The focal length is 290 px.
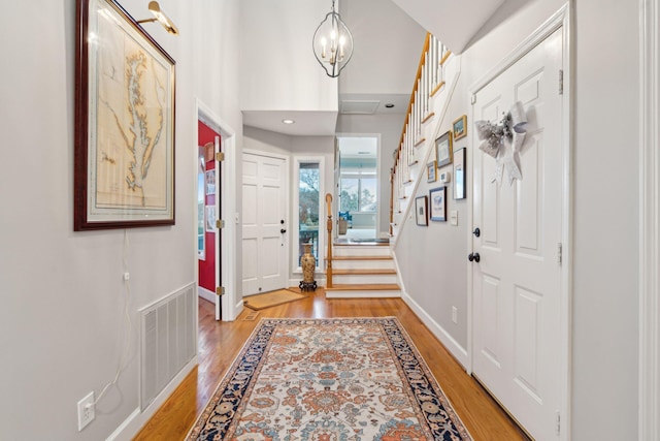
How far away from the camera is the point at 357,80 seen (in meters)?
5.45

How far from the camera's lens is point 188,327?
7.30 ft

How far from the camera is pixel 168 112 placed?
6.32 feet

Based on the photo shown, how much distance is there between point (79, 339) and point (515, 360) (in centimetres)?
221

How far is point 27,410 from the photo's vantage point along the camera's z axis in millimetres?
1023

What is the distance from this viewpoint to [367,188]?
33.3ft

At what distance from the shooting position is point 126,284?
1.54m

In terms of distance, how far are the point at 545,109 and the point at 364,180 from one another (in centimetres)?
868

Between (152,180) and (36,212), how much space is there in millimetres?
730

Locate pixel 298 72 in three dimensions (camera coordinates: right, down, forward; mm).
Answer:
(-394, -1845, 3680)

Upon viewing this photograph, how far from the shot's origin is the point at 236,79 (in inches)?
136

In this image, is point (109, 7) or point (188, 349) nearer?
point (109, 7)

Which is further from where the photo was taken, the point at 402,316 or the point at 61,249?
the point at 402,316

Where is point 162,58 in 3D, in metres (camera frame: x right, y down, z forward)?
(-1.05, -1.02, 1.85)

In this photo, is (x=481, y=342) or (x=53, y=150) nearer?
(x=53, y=150)

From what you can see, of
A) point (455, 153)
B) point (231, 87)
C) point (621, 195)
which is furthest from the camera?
point (231, 87)

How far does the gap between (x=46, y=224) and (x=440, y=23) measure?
258 cm

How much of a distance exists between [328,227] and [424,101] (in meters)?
2.13

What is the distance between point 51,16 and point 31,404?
1.42m

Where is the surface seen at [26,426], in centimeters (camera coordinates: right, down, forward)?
(-105, 71, 102)

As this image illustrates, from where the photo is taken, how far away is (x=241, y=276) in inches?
151

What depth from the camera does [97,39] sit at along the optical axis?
51.3 inches

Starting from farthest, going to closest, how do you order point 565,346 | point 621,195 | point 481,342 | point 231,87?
point 231,87
point 481,342
point 565,346
point 621,195
